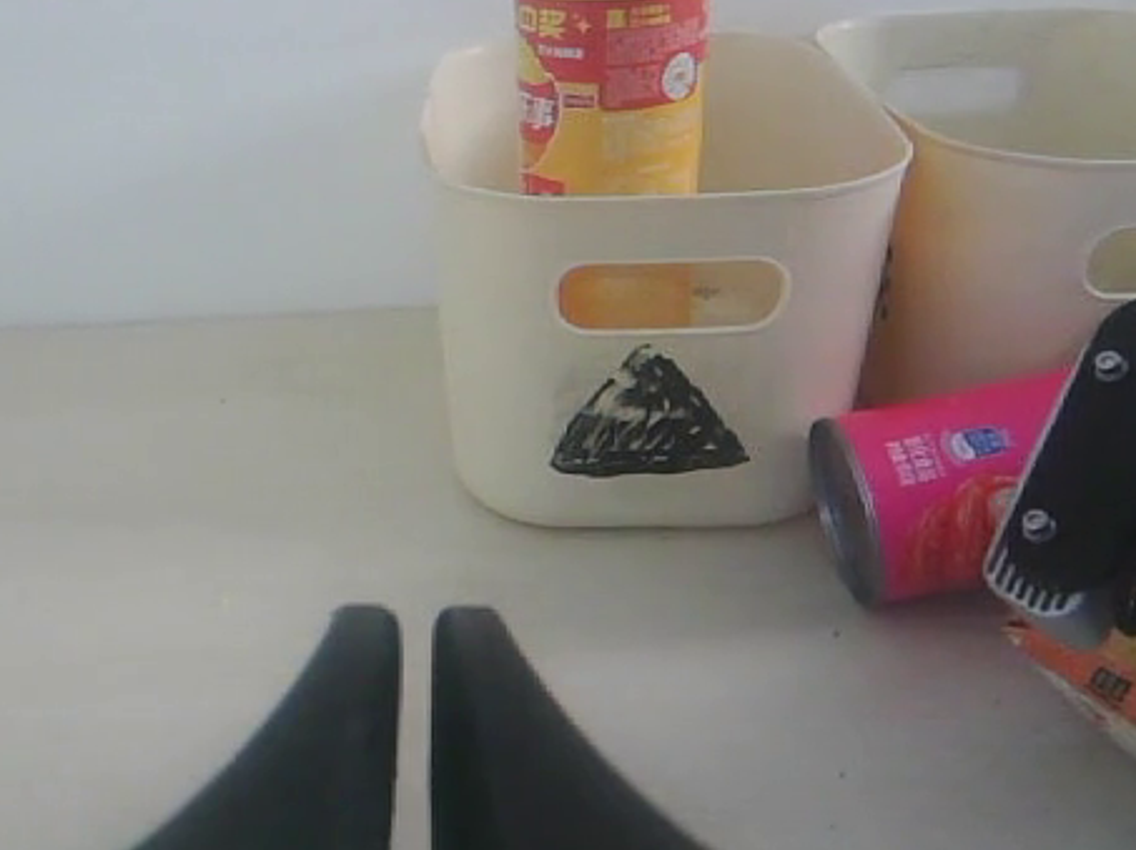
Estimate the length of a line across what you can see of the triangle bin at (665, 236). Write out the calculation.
Real size ≈ 15.7 cm
Edge pixels: (439, 292), (877, 273)
Size in pixels = √((877 − 439)² + (292 − 273)²) = 438 px
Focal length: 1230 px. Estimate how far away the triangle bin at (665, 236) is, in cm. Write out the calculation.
Depth = focal length × real size / size in pixels = 1230 × 15.7 / 438 = 44.1 cm
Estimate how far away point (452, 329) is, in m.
0.47
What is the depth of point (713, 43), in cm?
61.1
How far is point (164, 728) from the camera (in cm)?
40.4
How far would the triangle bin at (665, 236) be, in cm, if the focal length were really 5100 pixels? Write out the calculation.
Depth = focal length × real size / size in pixels = 5100 × 15.7 / 438 = 182.8 cm
